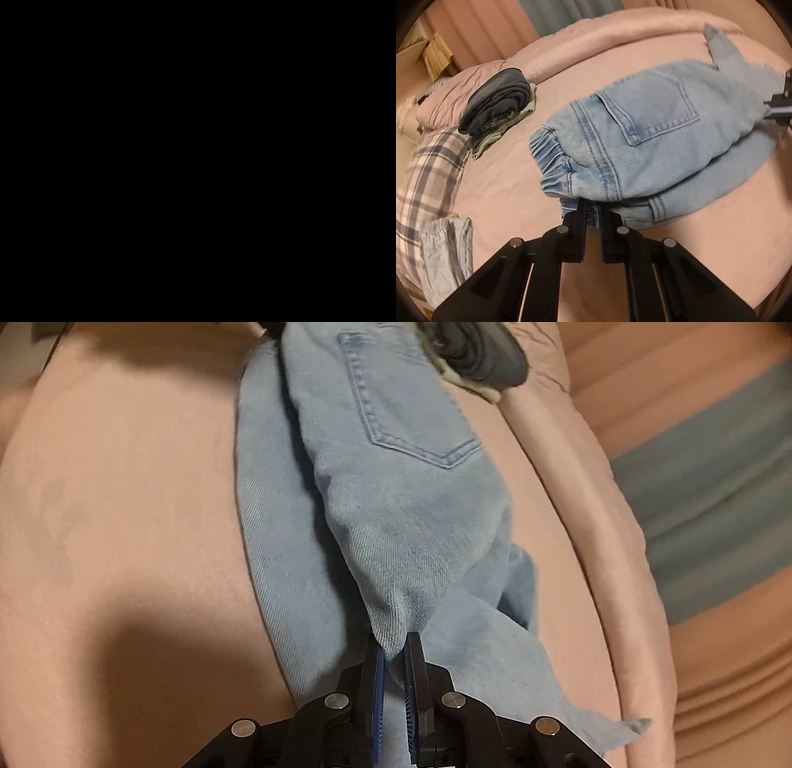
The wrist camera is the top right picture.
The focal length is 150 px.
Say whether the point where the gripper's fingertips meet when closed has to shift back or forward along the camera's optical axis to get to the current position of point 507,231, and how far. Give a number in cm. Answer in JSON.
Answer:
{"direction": "forward", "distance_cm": 2.7}

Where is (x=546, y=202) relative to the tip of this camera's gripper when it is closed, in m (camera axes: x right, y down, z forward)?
(-0.054, 0.010, 0.032)

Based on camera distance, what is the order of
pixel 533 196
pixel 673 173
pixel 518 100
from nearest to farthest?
pixel 673 173 < pixel 533 196 < pixel 518 100

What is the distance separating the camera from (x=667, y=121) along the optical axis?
4.37 inches

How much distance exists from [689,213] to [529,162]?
0.214 m

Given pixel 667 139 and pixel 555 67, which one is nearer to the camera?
pixel 667 139

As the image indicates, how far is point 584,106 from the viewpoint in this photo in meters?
0.129

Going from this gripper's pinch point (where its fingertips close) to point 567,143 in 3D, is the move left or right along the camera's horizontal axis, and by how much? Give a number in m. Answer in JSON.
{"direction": "left", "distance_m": 0.021}

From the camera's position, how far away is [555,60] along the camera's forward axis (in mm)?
389

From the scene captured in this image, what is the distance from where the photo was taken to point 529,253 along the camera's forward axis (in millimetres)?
64

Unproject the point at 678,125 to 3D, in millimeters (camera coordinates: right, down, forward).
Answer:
(68, -30, 109)

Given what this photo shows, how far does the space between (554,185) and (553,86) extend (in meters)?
0.347

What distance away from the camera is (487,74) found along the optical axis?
0.557m

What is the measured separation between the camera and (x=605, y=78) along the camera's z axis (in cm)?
28.8

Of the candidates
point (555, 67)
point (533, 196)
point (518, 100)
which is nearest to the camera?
point (533, 196)

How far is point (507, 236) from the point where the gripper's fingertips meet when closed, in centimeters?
12.6

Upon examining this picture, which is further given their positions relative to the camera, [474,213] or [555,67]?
[555,67]

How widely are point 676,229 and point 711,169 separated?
65mm

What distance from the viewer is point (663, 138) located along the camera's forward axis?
0.108 meters

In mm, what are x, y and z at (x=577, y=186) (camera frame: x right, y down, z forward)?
(-12, 17, 108)

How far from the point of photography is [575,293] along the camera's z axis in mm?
96

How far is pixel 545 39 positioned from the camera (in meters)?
0.684

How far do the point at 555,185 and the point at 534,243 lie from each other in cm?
5.5

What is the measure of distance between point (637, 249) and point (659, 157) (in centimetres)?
6.8

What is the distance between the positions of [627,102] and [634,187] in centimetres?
7.3

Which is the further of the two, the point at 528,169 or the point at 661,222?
the point at 528,169

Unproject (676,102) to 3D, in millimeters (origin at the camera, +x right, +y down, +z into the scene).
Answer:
(75, -55, 118)
